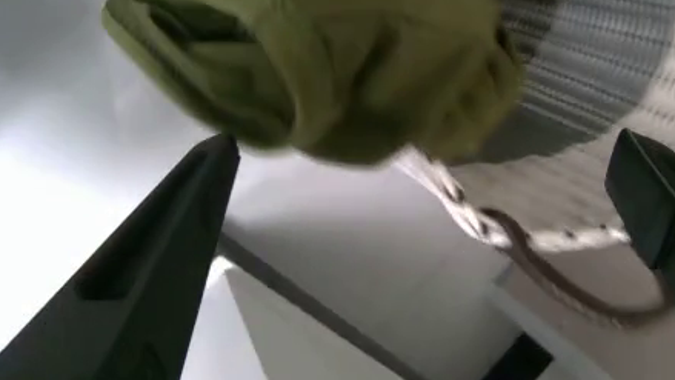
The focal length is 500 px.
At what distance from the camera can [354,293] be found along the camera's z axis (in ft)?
3.006

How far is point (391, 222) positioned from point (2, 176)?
1.842ft

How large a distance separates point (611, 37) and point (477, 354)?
0.864 m

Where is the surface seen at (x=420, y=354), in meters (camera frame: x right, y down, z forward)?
(0.184, 0.357, 1.082)

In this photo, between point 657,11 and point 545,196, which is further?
point 657,11

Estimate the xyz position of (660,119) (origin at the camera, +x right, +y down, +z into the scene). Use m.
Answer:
(0.340, -0.074, 0.481)

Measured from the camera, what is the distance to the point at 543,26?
0.602 m

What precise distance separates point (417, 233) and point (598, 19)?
50.2cm

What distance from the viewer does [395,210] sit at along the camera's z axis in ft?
2.873

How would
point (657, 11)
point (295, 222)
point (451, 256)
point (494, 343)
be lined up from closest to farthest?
1. point (657, 11)
2. point (295, 222)
3. point (451, 256)
4. point (494, 343)

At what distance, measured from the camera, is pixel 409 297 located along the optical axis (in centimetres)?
99.2

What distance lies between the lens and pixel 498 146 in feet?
1.578

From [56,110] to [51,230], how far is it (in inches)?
6.08

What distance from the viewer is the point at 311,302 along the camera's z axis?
876mm

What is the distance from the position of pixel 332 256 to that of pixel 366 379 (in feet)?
0.731

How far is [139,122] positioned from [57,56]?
11.3 cm

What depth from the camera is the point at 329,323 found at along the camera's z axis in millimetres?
918

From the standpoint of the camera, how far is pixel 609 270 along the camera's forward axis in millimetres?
872

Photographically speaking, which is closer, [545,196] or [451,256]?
[545,196]

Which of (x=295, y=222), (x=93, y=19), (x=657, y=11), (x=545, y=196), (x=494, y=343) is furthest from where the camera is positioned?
(x=494, y=343)

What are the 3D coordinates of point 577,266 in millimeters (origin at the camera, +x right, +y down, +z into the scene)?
(458, 147, 906)

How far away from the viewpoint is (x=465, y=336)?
3.703ft

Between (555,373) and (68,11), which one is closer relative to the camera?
(68,11)
